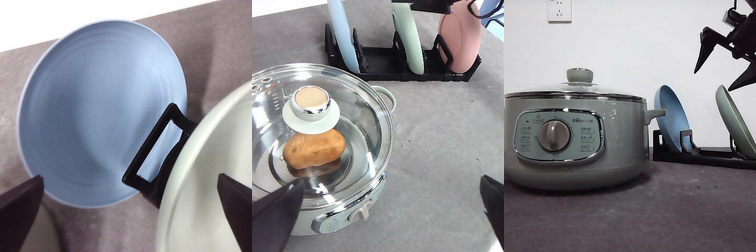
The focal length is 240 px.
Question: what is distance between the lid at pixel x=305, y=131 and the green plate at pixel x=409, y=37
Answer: 12.9 inches

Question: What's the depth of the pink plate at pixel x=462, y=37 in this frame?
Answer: 22.4 inches

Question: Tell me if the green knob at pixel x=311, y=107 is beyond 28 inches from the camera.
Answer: No

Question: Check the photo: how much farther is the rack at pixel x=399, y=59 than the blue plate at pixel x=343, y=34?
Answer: 6.9 inches

